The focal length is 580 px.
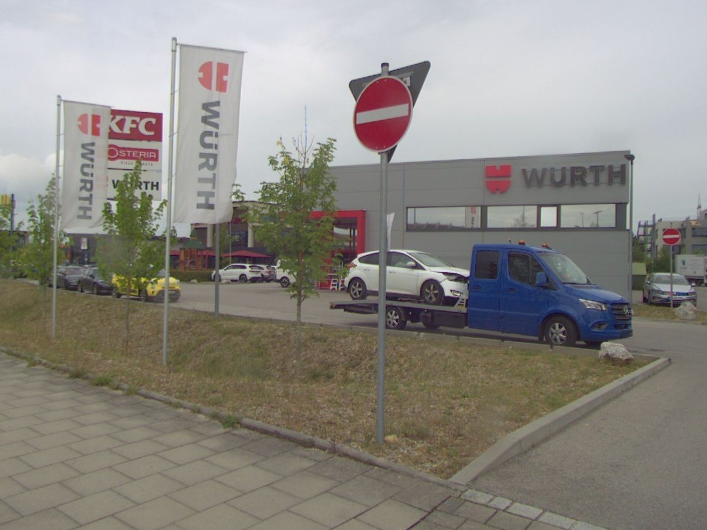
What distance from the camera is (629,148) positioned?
2635cm

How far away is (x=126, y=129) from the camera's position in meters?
68.1

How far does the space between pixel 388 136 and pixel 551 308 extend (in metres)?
9.20

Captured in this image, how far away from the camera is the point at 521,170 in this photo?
27952 millimetres

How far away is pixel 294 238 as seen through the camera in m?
10.7

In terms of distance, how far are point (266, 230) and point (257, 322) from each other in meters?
7.64

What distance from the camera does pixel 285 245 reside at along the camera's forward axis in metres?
11.1

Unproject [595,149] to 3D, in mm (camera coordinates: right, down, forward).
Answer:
(10785, -5029, 26817)

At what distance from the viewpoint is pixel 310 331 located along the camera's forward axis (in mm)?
15614

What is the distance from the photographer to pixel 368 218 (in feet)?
101

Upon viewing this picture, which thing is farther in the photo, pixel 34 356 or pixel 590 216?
pixel 590 216

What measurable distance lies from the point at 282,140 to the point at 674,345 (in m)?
9.90

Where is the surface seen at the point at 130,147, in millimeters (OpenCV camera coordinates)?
(-26926, -13677, 68291)

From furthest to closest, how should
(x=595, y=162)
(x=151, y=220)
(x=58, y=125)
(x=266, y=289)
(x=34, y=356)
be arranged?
(x=266, y=289) → (x=595, y=162) → (x=58, y=125) → (x=151, y=220) → (x=34, y=356)

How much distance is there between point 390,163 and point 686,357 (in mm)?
20330

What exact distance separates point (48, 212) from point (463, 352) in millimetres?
15813

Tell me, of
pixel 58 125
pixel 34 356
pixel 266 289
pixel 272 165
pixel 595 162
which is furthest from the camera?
pixel 266 289

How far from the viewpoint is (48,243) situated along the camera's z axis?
65.7 ft

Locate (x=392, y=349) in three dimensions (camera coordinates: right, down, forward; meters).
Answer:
(0.86, 1.85, 13.36)

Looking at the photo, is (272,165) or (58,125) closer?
(272,165)

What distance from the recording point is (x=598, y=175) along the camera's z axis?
26.7m

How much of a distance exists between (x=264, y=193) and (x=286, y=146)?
1.17 meters

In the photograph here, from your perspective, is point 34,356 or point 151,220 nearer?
point 34,356
